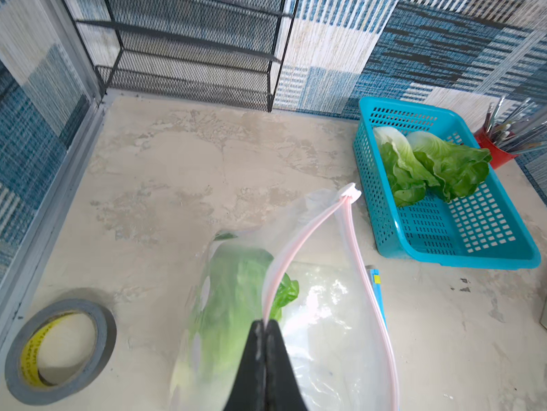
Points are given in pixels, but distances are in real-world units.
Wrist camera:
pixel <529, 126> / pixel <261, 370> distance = 69 centimeters
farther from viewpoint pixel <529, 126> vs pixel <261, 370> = Pixel <529, 126>
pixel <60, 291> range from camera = 33 centimeters
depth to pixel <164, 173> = 44 centimeters
